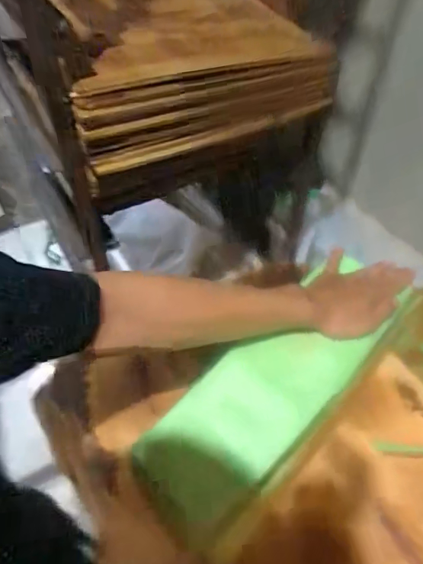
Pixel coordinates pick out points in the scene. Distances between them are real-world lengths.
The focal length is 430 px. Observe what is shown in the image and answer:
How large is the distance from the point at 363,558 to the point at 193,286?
334mm

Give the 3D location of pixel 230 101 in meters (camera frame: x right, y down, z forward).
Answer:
(0.030, -0.286, 0.672)

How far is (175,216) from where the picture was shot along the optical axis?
144.6cm

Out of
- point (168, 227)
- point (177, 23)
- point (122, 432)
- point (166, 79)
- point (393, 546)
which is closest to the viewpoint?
point (393, 546)

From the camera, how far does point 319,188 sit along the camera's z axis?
203.1 centimetres

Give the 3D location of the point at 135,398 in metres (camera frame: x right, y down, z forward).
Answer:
(-0.101, 0.152, 0.577)

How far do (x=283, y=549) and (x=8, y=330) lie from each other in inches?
14.29

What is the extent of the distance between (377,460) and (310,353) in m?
0.17

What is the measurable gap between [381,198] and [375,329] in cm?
146.8

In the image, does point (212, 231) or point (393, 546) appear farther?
point (212, 231)

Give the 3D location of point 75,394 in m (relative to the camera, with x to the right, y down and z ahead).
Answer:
(-0.179, 0.146, 0.572)

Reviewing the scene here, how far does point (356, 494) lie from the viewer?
1.612ft

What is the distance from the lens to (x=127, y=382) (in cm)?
58.2

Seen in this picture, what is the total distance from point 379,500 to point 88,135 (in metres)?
0.59

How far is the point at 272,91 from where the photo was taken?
69.1 centimetres

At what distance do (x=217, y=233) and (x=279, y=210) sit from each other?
0.23m

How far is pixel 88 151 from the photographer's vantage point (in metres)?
0.63

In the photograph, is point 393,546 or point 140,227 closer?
point 393,546

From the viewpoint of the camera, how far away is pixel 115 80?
61.1 centimetres

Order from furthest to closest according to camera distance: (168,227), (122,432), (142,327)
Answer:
1. (168,227)
2. (122,432)
3. (142,327)

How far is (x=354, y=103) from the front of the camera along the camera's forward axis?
170.7 centimetres

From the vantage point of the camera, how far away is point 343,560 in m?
0.46

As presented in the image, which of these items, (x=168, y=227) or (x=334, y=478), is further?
(x=168, y=227)
